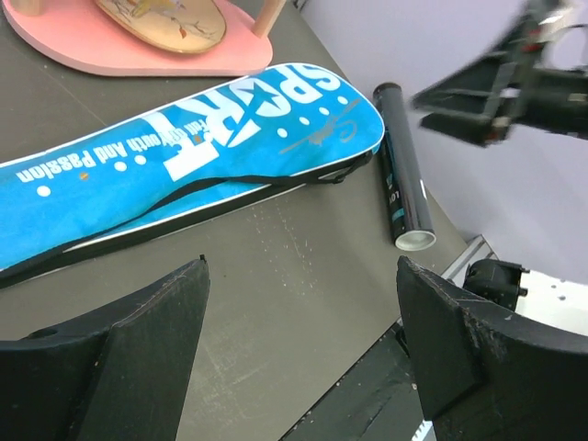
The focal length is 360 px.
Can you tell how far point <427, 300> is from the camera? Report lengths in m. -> Depth: 0.110 m.
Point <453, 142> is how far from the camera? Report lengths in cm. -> Roughly 77.9 cm from the viewpoint.
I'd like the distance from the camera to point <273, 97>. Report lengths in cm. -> The depth is 58.6 cm.
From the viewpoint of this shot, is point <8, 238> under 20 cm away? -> no
